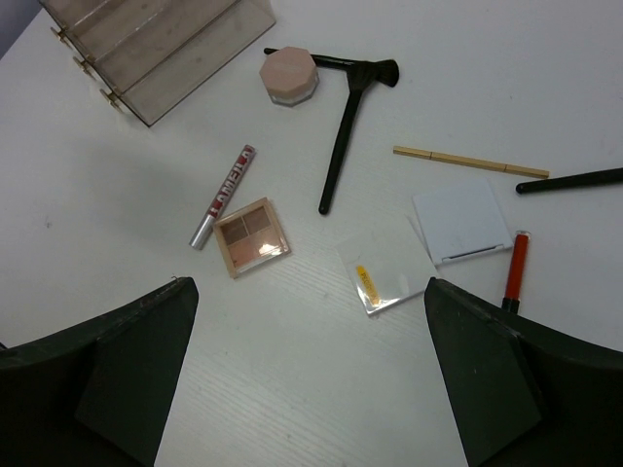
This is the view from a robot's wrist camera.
Prompt: To get to the pink compact @ (287, 77), what vertical direction in the photo does the square pink-brown palette @ (251, 236) need to move in?
Response: up

Prompt: Which side of the red pencil @ (515, 271) is the lip gloss tube @ (225, 195) on in the image, left or right?
Response: left

Prompt: Is the pink compact @ (287, 77) too wide for a 11 cm grip?
Response: Nope

Prompt: Which horizontal direction in the frame leads the tan stick @ (469, 161) to the pink compact @ (287, 77)?
Response: left

Prompt: Is the square pink-brown palette @ (251, 236) thinner than 10 cm across?
Response: Yep

Prompt: Someone wants to drag the square pink-brown palette @ (251, 236) to the tan stick @ (469, 161). Do they drag it right or left in the picture?
Response: right

Prompt: Which direction in the image, down or up, should the tan stick @ (469, 161) be moved toward the pink compact @ (287, 77)?
Response: up

